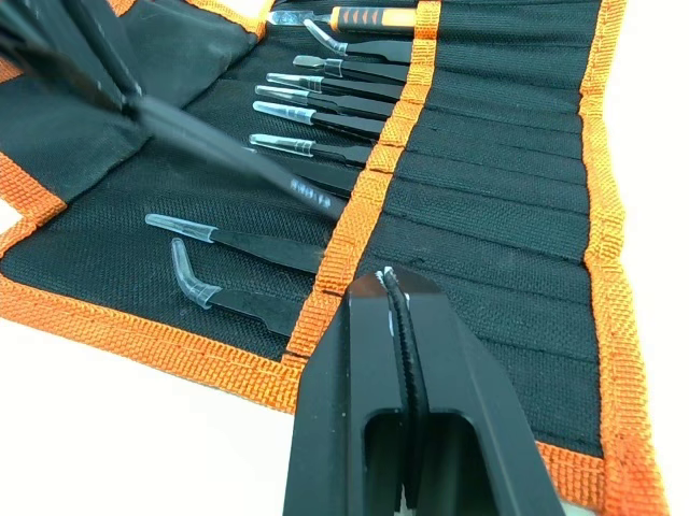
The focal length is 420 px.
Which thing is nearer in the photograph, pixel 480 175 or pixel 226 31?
pixel 480 175

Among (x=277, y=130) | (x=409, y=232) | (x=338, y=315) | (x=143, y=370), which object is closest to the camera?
(x=338, y=315)

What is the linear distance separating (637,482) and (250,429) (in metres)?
0.08

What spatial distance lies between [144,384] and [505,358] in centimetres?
8.3

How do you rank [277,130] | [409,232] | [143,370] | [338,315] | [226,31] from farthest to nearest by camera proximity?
[226,31] > [277,130] > [409,232] > [143,370] > [338,315]

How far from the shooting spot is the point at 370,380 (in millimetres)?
61

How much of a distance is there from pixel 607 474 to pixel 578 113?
12.7 centimetres

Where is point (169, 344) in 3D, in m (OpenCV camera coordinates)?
(-0.043, 0.022, 0.103)

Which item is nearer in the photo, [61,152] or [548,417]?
[548,417]

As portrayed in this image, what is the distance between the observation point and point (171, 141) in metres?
0.15

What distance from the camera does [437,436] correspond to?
0.06 m

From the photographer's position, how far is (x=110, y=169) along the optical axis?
0.14 m

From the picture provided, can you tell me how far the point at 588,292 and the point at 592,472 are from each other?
1.75 inches

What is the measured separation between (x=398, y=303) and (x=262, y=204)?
0.07m

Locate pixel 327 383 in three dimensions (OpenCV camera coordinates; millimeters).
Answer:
(-2, 19, 63)

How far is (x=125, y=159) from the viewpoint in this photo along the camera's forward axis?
14.6 centimetres

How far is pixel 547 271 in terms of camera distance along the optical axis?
0.364 ft

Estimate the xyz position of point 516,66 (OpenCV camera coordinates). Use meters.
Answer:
(0.069, -0.075, 0.167)

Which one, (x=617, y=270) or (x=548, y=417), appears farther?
(x=617, y=270)

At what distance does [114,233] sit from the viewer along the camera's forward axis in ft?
0.41

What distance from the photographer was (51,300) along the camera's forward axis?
11.2 cm

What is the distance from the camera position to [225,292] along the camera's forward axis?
0.360ft

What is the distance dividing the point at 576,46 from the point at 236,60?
145 millimetres
